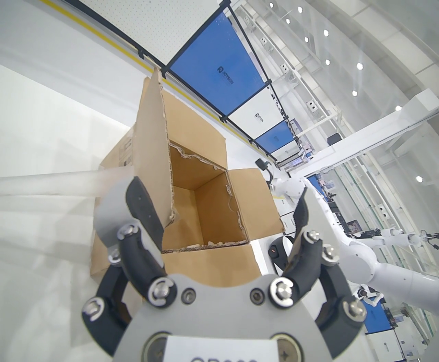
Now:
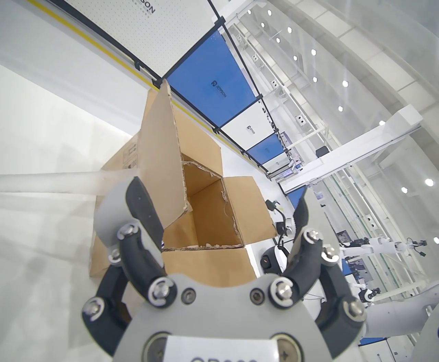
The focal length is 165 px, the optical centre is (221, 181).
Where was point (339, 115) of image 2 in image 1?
[353, 100]
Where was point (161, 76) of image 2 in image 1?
[165, 64]
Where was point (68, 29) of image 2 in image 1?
[69, 20]
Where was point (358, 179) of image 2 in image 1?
[371, 168]
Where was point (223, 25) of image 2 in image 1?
[228, 6]
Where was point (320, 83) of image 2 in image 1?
[333, 66]
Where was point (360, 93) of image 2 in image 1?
[376, 76]
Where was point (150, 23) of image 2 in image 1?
[152, 8]
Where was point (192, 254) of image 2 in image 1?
[192, 254]
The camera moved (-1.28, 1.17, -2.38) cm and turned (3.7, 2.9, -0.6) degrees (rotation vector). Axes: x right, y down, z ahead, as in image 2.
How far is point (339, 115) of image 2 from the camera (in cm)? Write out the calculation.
Same point in image 1: (353, 100)
Lens distortion: too large to triangulate
Estimated depth ~ 541.0 cm
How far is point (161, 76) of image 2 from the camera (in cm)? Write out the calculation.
Same point in image 1: (165, 64)
Lens distortion: too large to triangulate
Estimated depth ~ 198.0 cm
